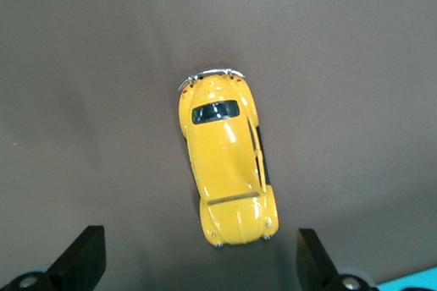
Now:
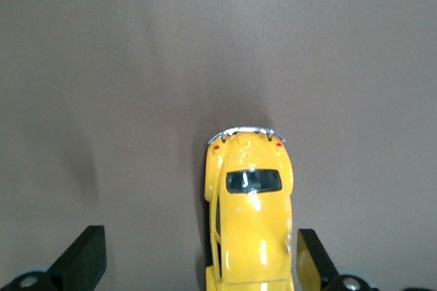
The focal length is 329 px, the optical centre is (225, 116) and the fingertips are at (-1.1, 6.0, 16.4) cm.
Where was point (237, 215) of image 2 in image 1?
[203, 141]
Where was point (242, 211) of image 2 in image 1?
[207, 137]
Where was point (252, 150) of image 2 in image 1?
[214, 88]
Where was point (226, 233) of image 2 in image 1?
[198, 156]
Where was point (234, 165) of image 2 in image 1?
[198, 102]
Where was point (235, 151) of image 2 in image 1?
[200, 91]
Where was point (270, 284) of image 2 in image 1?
[249, 200]
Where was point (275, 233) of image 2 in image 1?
[240, 152]
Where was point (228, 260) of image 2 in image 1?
[203, 180]
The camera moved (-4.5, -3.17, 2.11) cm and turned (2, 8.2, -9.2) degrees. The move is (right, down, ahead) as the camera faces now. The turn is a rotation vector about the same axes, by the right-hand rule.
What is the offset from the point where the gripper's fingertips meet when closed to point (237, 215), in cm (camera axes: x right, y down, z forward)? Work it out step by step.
In image 1: (203, 141)
Lens distortion: small
With the camera's turn undone = (203, 141) rotated by (-2, -8.2, 9.2) degrees = (150, 145)
Shift in x = 150 − 237 = -87 px
Pixels from centre = 150 − 225 = -75 px
Depth = (focal length × move right − pixels from centre × move ahead) ÷ shift = (329 × (-4.5) − (-75) × 2.11) ÷ (-87) = (-1480.5 − (-158.25)) ÷ (-87) = -1322.25 ÷ (-87) = 15.2 cm
Right of the camera = (x − centre x) × depth ÷ focal length = (237 − 225) × 15.2 ÷ 329 = 0.6 cm
Down from the camera = (y − centre y) × depth ÷ focal length = (215 − 116) × 15.2 ÷ 329 = 4.6 cm
From the fingertips = (right, down, depth) − fingertips = (0.6, 4.6, 15.2) − (-1.1, 6.0, 16.4) = (1.7, -1.4, -1.2) cm
If I closed now, would that point be between the fingertips? maybe
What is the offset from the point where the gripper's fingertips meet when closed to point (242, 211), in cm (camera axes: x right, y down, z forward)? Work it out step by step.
In image 1: (207, 137)
Lens distortion: small
With the camera's turn undone = (207, 137) rotated by (-2, -8.2, 9.2) degrees = (155, 142)
Shift in x = 155 − 242 = -87 px
Pixels from centre = 155 − 225 = -70 px
Depth = (focal length × move right − pixels from centre × move ahead) ÷ shift = (329 × (-4.5) − (-70) × 2.11) ÷ (-87) = (-1480.5 − (-147.7)) ÷ (-87) = -1332.8 ÷ (-87) = 15.3 cm
Right of the camera = (x − centre x) × depth ÷ focal length = (242 − 225) × 15.3 ÷ 329 = 0.8 cm
Down from the camera = (y − centre y) × depth ÷ focal length = (211 − 116) × 15.3 ÷ 329 = 4.4 cm
From the fingertips = (right, down, depth) − fingertips = (0.8, 4.4, 15.3) − (-1.1, 6.0, 16.4) = (1.9, -1.6, -1.1) cm
If I closed now, would that point be between the fingertips? maybe
